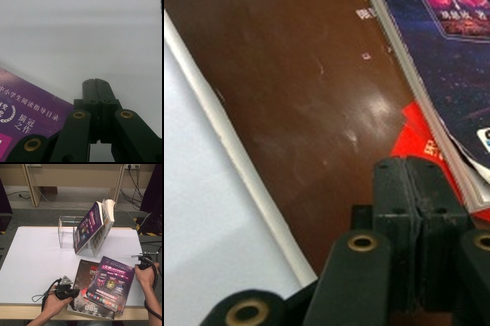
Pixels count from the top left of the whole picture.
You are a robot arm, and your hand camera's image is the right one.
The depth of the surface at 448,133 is 5 inches.
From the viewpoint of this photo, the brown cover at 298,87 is 5 inches away.
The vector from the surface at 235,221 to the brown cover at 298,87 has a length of 2 inches.
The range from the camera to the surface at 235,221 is 5 inches.
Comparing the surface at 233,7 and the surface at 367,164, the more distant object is the surface at 233,7.
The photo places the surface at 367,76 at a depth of 6 inches.
